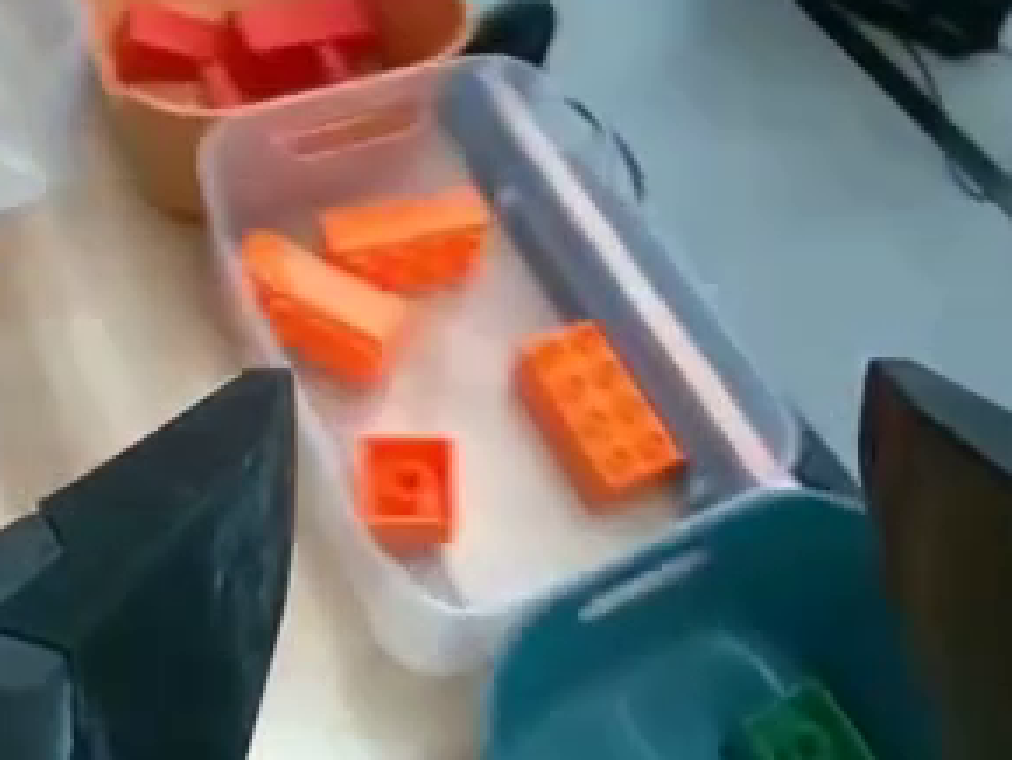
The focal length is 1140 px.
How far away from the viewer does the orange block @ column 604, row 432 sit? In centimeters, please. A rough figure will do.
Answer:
41 centimeters.
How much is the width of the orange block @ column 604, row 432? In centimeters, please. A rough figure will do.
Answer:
4 centimeters.
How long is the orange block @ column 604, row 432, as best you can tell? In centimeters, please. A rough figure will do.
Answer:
7 centimeters.
